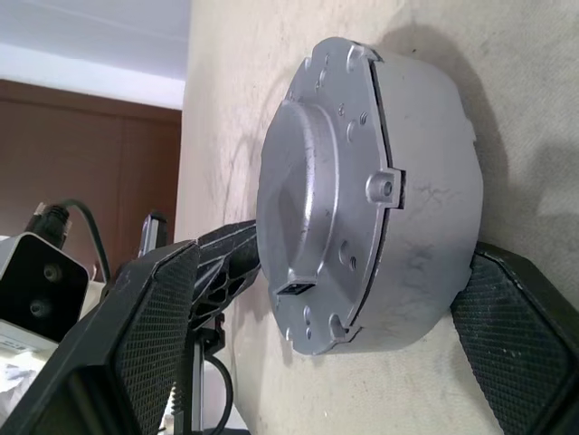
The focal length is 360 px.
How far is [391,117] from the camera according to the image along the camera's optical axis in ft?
0.248

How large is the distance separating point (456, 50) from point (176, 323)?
0.336ft

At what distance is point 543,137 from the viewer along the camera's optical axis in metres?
0.078

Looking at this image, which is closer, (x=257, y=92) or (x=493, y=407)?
(x=493, y=407)

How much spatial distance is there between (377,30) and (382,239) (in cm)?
9.5

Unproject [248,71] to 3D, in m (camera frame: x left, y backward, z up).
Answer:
(0.029, -0.285, 0.117)

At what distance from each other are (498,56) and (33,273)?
187 mm

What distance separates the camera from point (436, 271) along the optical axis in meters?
0.081

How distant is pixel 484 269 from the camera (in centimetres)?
7.8

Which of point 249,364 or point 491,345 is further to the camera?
point 249,364

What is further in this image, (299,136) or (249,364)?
(249,364)

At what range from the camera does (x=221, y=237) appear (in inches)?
5.70

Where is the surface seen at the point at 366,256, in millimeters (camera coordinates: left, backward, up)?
(-18, -77, -8)

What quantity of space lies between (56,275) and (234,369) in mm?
165

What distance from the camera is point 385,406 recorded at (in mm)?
118

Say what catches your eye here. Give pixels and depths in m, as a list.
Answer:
- housing wall [425,199]: 0.076 m

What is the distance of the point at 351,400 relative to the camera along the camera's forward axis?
0.137 meters

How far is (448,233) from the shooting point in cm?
7.8
